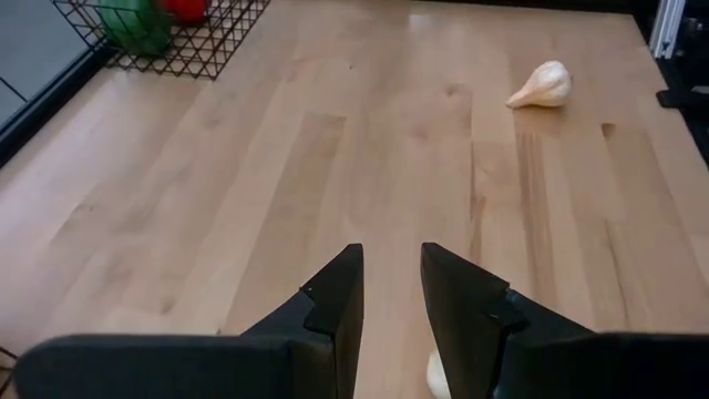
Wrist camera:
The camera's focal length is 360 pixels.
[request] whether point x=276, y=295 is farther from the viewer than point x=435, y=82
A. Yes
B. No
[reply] B. No
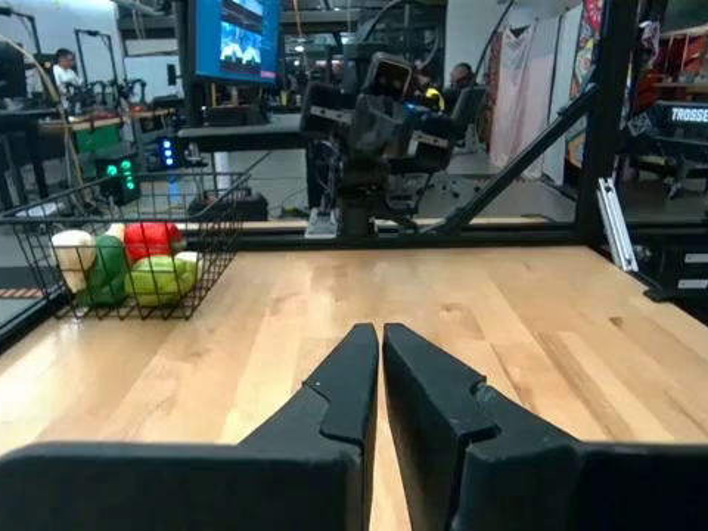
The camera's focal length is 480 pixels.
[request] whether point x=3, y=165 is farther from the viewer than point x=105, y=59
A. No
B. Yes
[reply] A. No
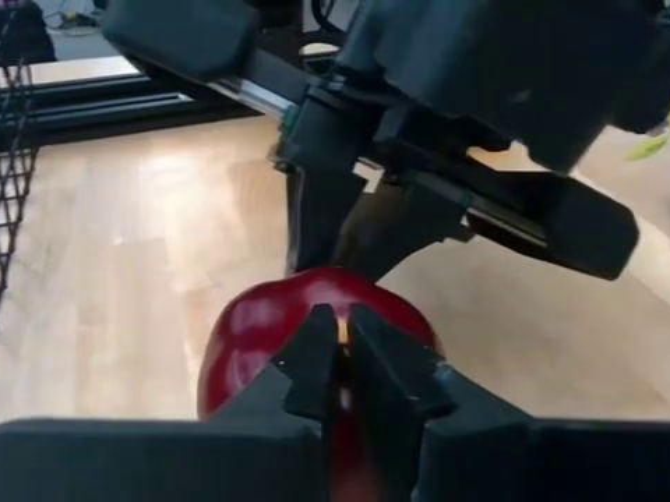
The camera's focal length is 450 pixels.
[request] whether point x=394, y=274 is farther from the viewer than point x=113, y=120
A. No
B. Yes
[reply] A. No
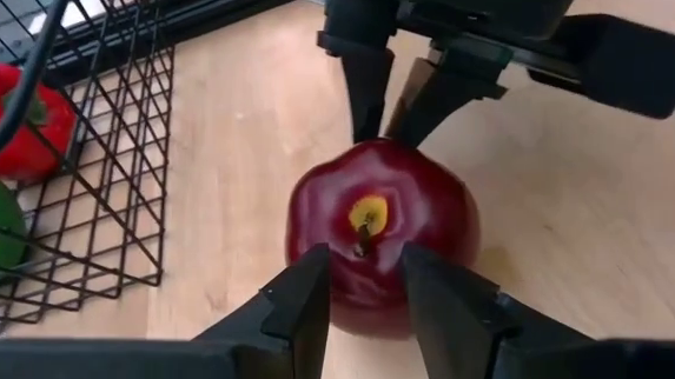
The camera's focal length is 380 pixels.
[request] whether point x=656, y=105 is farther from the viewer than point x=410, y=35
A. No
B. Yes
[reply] A. No
